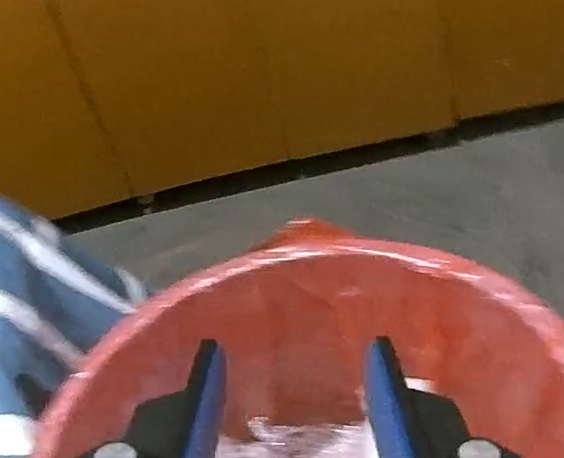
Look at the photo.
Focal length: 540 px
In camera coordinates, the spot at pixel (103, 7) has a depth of 36.8 in.
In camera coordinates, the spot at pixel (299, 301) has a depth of 12.7 in.
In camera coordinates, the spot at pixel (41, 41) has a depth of 37.9 in.
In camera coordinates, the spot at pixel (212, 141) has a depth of 45.1 in.
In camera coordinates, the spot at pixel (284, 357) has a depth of 13.5 in.
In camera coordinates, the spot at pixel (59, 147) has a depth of 44.2 in.
